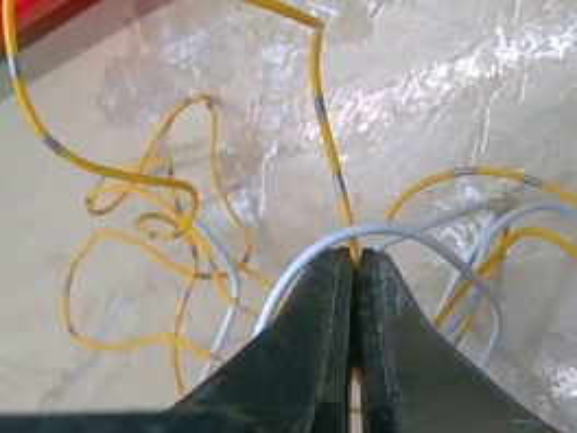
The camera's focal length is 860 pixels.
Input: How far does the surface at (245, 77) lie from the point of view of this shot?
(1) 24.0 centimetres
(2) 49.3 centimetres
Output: (1)
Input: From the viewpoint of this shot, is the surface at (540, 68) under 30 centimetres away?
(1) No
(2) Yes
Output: (2)
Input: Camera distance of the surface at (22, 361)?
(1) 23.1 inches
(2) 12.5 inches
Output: (2)
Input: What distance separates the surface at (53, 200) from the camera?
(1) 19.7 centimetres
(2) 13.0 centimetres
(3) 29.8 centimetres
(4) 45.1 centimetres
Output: (3)
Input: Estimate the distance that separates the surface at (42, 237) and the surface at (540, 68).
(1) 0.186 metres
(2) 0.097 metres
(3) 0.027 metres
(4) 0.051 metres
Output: (1)
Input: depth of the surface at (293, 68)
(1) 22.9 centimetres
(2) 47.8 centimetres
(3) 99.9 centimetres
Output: (1)
